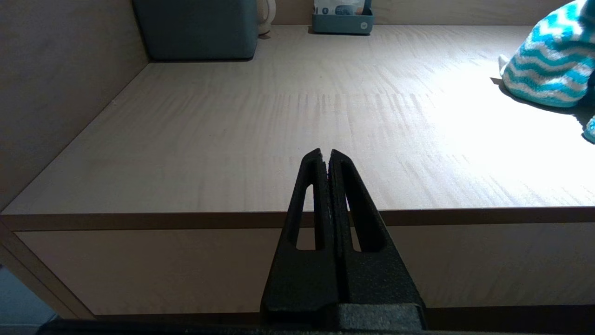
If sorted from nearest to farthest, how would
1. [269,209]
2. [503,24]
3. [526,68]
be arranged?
1. [269,209]
2. [526,68]
3. [503,24]

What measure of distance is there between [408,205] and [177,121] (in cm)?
22.9

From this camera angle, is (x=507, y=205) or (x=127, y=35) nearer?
(x=507, y=205)

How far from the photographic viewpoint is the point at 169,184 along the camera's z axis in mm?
233

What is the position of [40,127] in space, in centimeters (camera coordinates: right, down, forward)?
(-21.0, -3.6, 24.1)

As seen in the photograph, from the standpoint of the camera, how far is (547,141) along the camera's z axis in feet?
0.921

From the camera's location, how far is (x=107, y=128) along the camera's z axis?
0.952ft

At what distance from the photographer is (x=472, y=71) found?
1.327 ft

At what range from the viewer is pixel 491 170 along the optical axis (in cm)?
24.9

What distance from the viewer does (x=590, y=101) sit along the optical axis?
333mm

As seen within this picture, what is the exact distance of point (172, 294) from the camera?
0.889ft

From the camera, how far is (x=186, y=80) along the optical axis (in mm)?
368

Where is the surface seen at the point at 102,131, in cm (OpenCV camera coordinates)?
(-18.8, -3.8, 28.6)

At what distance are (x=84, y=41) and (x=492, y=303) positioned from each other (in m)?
0.472

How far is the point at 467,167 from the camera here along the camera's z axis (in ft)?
0.827

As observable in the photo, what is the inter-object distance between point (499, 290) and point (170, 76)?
43.3cm

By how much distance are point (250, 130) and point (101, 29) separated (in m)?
0.193

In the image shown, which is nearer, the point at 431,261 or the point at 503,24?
the point at 431,261

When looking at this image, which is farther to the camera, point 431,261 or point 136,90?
point 136,90

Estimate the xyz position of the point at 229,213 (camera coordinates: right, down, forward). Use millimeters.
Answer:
(-49, 29, 212)

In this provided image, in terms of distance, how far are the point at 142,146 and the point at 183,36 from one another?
0.635ft

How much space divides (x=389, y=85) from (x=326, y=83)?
7.8 cm

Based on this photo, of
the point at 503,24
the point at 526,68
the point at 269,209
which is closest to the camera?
the point at 269,209
